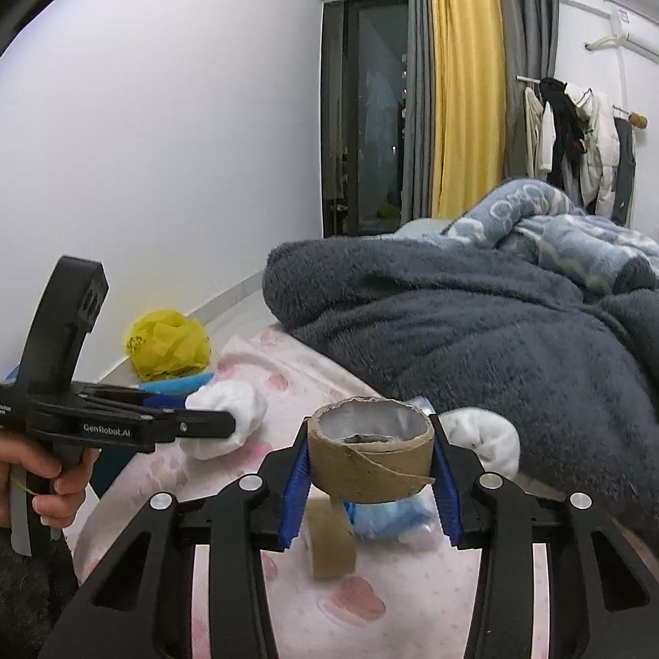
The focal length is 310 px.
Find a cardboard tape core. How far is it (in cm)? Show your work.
Pixel: (369, 447)
Opposite edges: (308, 450), (432, 450)
Size in the image = 432 - 308 = 124 px
Actual size ~ 4.0 cm
Distance from the camera = focal length * actual size / size in the image = 310 * 4.0 / 124 = 10.0 cm
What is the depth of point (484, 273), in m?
0.365
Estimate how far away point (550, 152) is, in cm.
121.1
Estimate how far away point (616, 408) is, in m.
0.173
